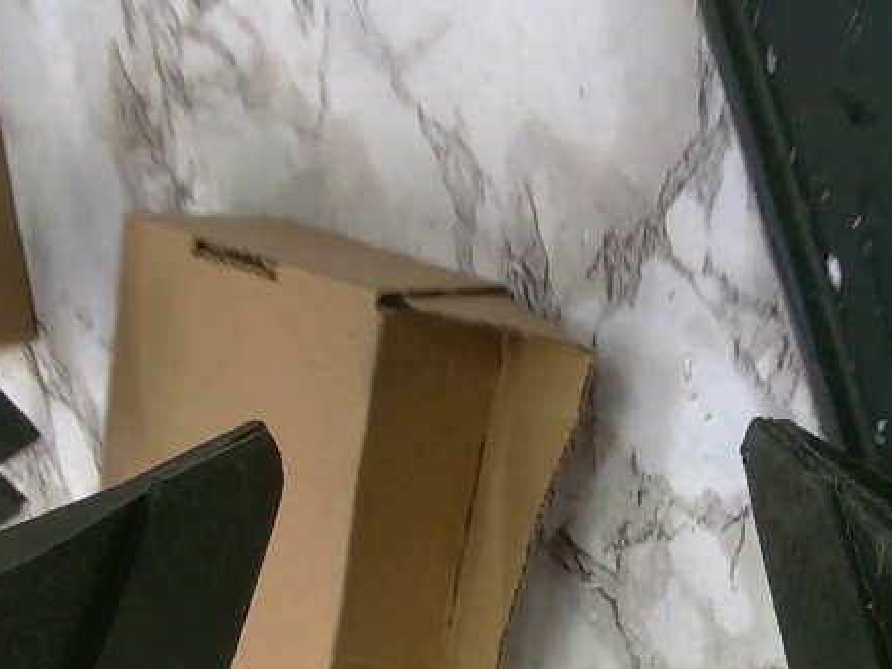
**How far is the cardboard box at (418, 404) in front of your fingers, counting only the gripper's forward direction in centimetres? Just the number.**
2.6

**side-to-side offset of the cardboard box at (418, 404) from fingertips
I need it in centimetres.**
left by 2.3

